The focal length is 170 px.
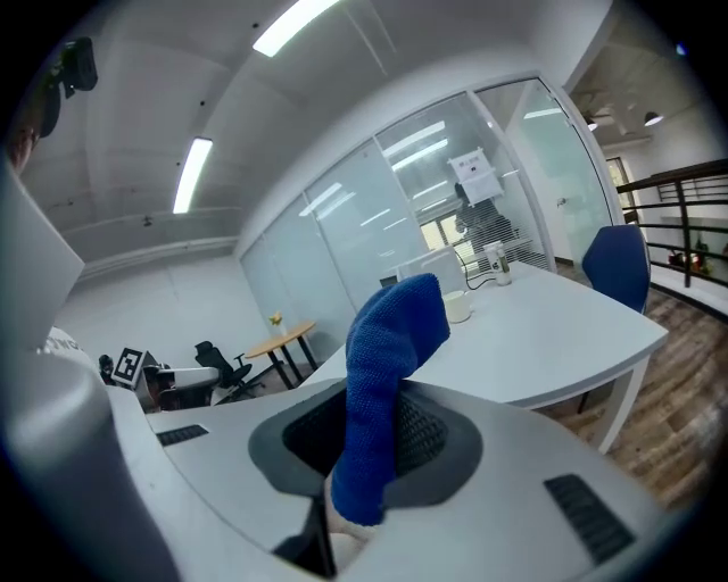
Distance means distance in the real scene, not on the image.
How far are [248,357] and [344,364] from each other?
163.6cm

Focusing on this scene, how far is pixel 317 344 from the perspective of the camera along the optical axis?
2.60 m

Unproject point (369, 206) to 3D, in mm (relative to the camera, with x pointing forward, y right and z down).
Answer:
(1682, 4, -904)

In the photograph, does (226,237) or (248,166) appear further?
(226,237)

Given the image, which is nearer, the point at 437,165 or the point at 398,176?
the point at 437,165

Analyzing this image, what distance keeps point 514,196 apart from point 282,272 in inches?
117.87

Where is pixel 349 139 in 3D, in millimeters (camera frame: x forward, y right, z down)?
(1538, -211, -1715)

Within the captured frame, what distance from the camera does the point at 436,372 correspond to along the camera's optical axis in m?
0.37

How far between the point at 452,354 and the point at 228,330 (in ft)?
12.09

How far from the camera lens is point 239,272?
3031 mm

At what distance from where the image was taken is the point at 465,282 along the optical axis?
31.44 inches

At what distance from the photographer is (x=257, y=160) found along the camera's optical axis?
6.382 ft

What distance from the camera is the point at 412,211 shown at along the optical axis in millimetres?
1528

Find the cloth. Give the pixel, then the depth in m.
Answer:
(387, 374), 0.078 m

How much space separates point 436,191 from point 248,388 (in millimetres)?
3898

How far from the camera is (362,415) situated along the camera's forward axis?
0.236 ft

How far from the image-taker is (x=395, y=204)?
61.82 inches

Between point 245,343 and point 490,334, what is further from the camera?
point 245,343
